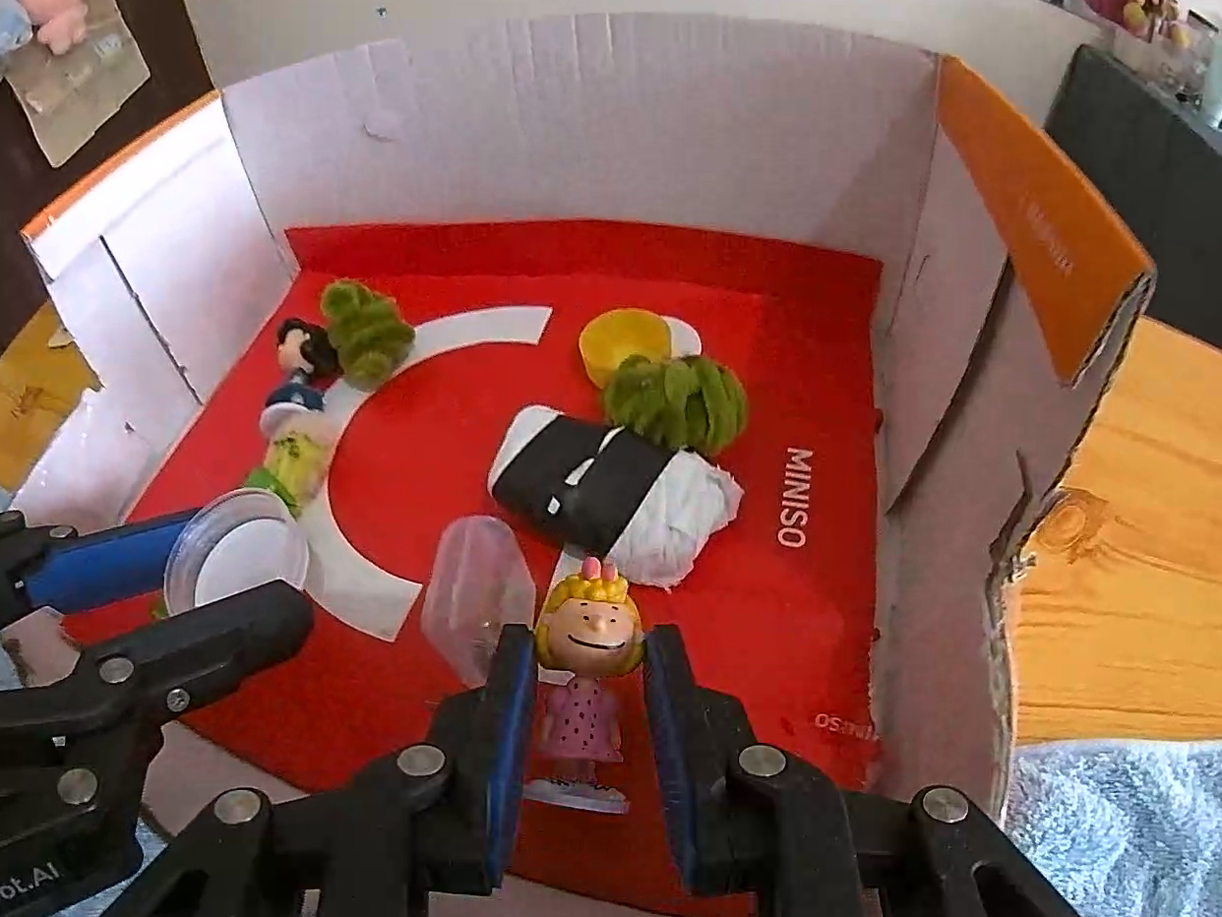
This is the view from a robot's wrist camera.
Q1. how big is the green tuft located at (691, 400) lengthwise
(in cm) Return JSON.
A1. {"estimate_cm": 3.8}

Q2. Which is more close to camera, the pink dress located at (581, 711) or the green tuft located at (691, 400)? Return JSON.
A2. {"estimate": "pink dress"}

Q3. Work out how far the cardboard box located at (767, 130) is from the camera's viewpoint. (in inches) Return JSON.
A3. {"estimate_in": 6.4}

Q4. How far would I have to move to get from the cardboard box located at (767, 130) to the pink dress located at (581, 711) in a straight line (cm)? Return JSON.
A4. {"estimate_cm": 17.5}

